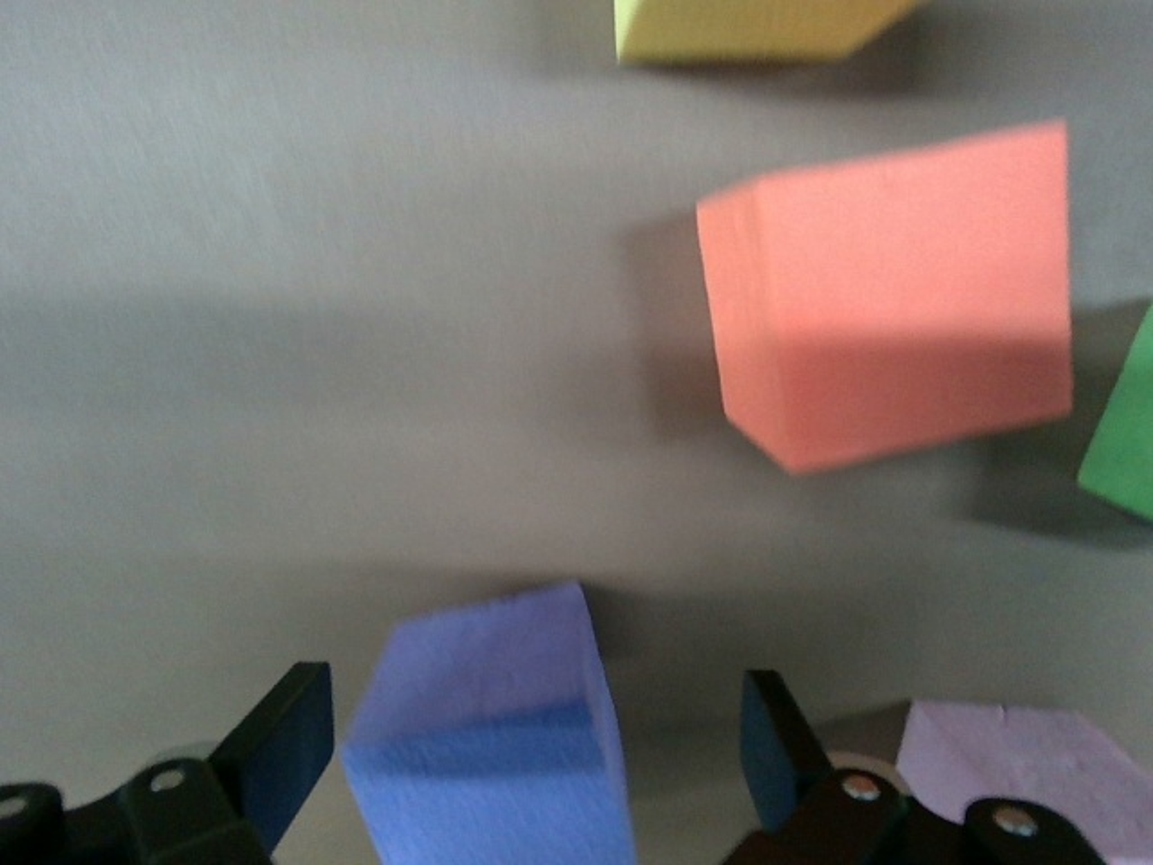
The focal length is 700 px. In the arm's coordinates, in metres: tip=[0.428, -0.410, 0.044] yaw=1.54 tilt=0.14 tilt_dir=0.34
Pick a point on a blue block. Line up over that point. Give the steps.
Blue block: at (490, 728)
Spot straight below the gripper: (538, 703)
Error right in the image: about -0.011 m
Error up in the image: about -0.003 m
Image right, in the arm's axes = (cos(yaw), sin(yaw)) = (cos(1.54), sin(1.54)) = (0.031, 1.000)
Image up, in the arm's axes = (-sin(yaw), cos(yaw)) = (-1.000, 0.031)
Move = error right * image right + error up * image up = -0.011 * (0.031, 1.000) + (-0.003) * (-1.000, 0.031) = (0.003, -0.011) m
New position = tip + move = (0.428, -0.410) + (0.003, -0.011) = (0.431, -0.421) m
Length of the move = sqrt(0.003^2 + (-0.011)^2) = 0.011 m
Lined up before moving (within 0.02 m)? 0.011 < 0.02, so yes
